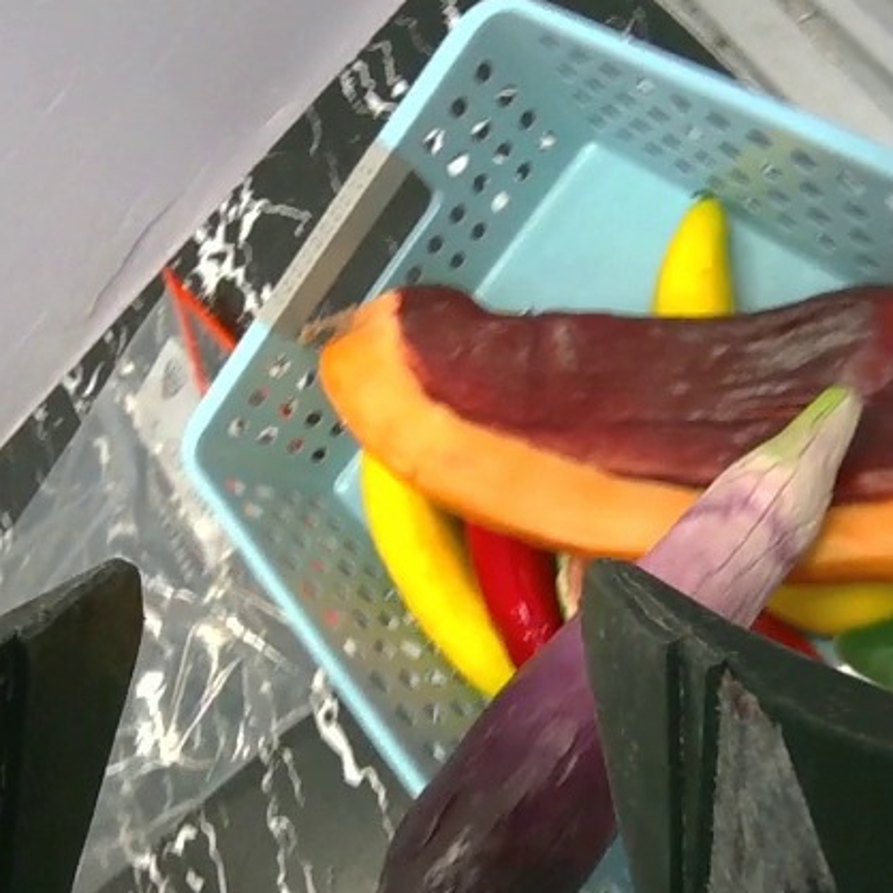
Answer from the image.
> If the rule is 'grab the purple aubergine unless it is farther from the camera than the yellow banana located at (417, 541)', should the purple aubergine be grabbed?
Yes
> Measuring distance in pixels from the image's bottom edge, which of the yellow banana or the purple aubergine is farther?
The yellow banana
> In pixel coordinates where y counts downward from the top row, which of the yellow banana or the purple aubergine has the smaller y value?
The yellow banana
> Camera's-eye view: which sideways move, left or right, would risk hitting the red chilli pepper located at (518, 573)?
Right
